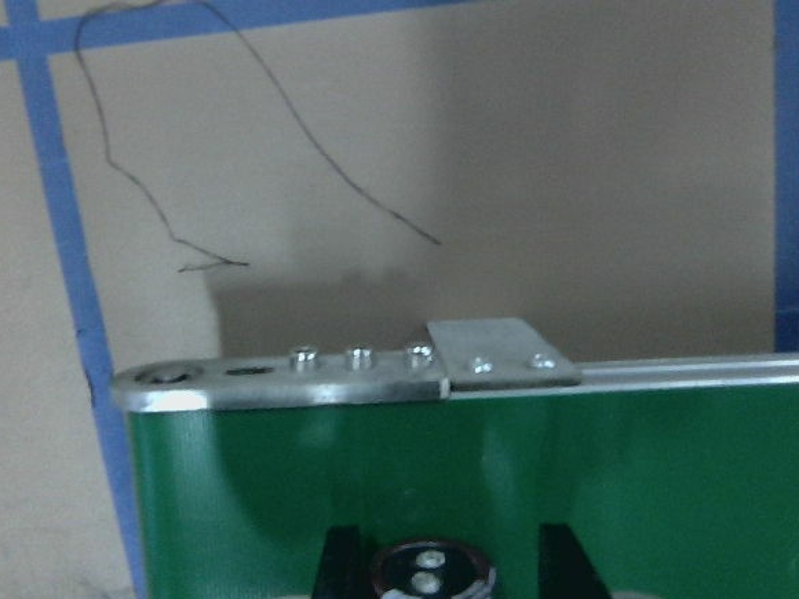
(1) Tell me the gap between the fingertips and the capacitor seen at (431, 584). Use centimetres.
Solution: The fingertips are 1.8 centimetres from the capacitor seen at (431, 584).
